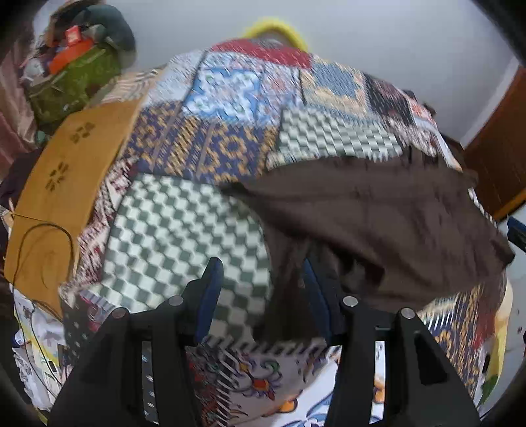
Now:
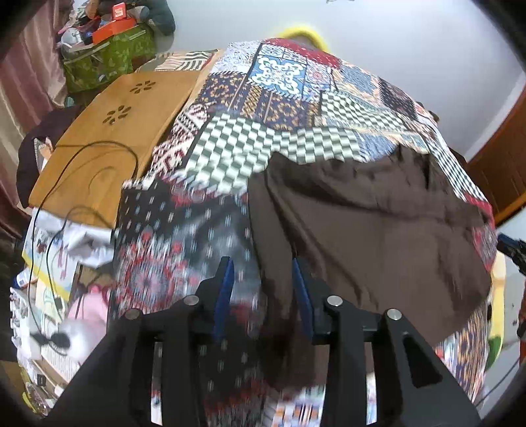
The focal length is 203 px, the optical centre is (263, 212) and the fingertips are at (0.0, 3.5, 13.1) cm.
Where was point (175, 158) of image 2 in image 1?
[95, 257]
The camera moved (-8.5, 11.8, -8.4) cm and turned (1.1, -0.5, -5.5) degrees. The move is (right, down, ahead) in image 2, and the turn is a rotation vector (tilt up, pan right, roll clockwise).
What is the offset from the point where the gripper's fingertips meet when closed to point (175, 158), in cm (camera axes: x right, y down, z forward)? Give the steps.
Match in image 1: (95, 257)
Lens distortion: too large to triangulate
Depth by eye ≈ 27.0 cm
Right of the camera ≈ -13.0 cm
Down from the camera ≈ -7.9 cm
Offset = (right, down, depth) - fingertips = (-13.0, -7.9, 27.0) - (0.0, 3.5, 13.1) = (-13.0, -11.4, 13.9) cm
Between the fingers? no
